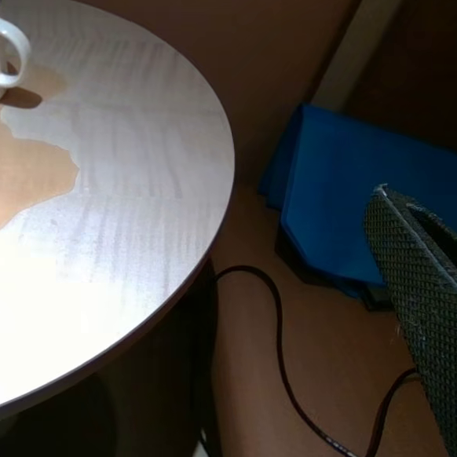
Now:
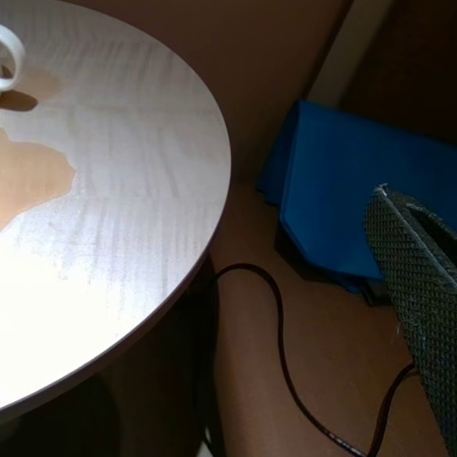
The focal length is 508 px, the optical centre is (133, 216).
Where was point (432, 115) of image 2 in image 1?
[435, 121]
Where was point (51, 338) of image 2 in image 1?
[52, 335]
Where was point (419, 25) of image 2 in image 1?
[425, 31]
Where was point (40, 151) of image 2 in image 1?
[44, 149]
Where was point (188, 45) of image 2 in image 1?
[193, 45]
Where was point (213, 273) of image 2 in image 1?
[213, 275]
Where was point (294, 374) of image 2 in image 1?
[292, 377]
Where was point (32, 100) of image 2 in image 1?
[37, 98]
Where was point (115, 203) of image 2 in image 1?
[117, 202]
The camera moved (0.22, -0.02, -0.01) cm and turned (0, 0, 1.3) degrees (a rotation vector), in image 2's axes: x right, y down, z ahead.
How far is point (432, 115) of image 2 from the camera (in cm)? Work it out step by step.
In image 1: (435, 121)
Lens distortion: small
Corrected for the turn = (435, 121) rotated by (0, 0, -1.3) degrees = (433, 114)
Shift in x = 433 - 432 = 1 px, too small to triangulate
Depth by eye: about 73.5 cm
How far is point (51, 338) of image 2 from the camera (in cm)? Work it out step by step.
In image 1: (52, 335)
Lens distortion: small
Corrected for the turn = (52, 335) rotated by (0, 0, -1.3) degrees = (55, 337)
Shift in x = 55 - 51 = 4 px, too small to triangulate
Depth by eye: about 30.9 cm
